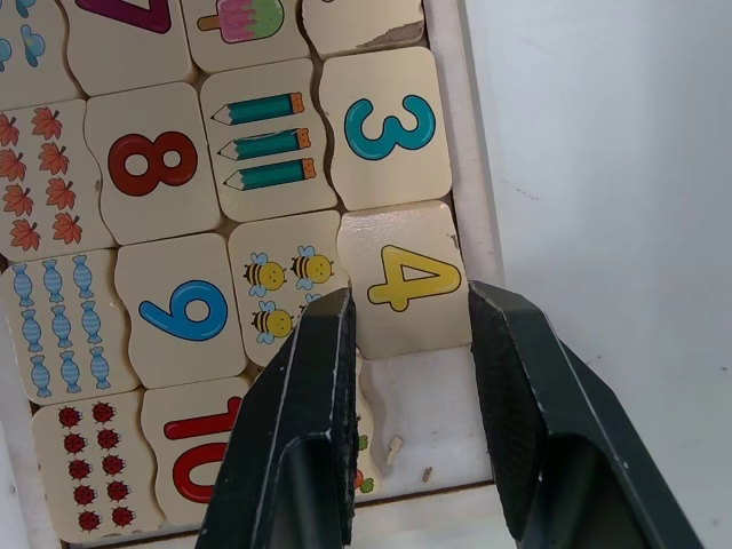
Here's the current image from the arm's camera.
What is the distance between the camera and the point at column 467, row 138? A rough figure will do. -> Relative to the camera, the point at column 467, row 138 sits at a depth of 11 centimetres.
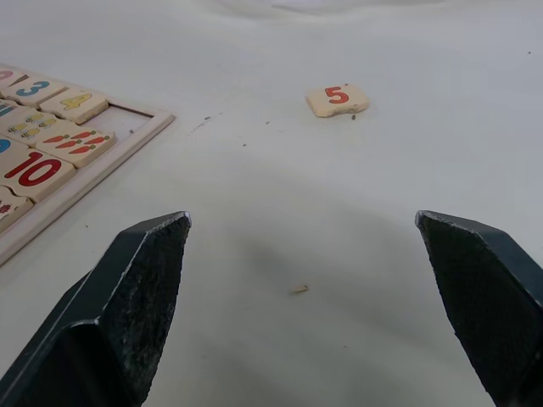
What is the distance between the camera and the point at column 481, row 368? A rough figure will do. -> Relative to the camera, the point at column 481, row 368 sits at a depth of 7 centimetres.
